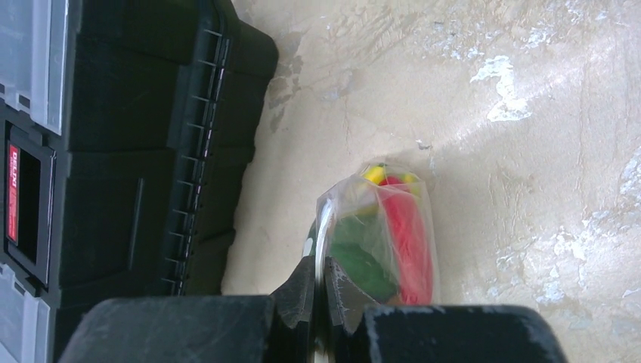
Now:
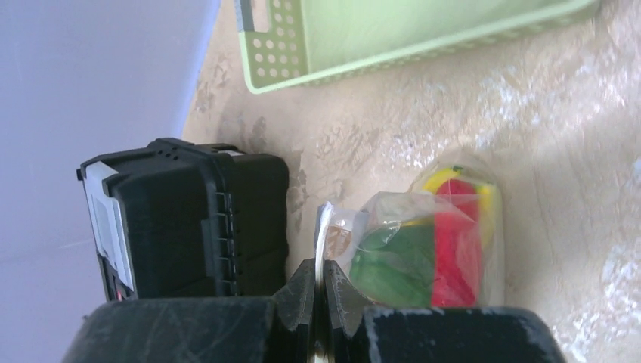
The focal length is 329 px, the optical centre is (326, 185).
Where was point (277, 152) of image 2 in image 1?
[267, 32]
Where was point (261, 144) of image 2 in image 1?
[246, 20]
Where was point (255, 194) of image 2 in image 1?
[244, 65]
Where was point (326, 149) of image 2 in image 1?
[339, 32]
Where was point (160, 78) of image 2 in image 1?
out of view
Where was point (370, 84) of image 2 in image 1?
out of view
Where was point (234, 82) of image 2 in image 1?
out of view
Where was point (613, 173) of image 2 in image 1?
out of view
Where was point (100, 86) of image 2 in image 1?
out of view
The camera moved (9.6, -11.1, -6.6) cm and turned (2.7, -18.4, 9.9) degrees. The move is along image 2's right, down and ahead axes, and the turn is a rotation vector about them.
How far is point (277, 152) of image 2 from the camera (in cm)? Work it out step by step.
Match in image 1: (267, 32)
Lens distortion: small
Corrected for the turn = (267, 32) rotated by (-2.7, 18.4, -9.9) degrees = (350, 56)
Disparity in y = 56 - 152 = -96 px
Pixels from centre = 56 - 185 = -129 px
Depth = (focal length × move down - pixels from centre × move ahead) / disparity = (329 × (-11.1) - (-129) × (-6.6)) / (-96) = (-3651.9 - 851.4) / (-96) = -4503.3 / (-96) = 46.9 cm
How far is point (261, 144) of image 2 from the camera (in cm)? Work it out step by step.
Match in image 1: (246, 20)
Lens distortion: small
Corrected for the turn = (246, 20) rotated by (-2.7, 18.4, -9.9) degrees = (329, 51)
Disparity in y = 51 - 144 = -93 px
Pixels from centre = 51 - 185 = -134 px
Depth = (focal length × move down - pixels from centre × move ahead) / disparity = (329 × (-11.1) - (-134) × (-6.6)) / (-93) = (-3651.9 - 884.4) / (-93) = -4536.3 / (-93) = 48.8 cm
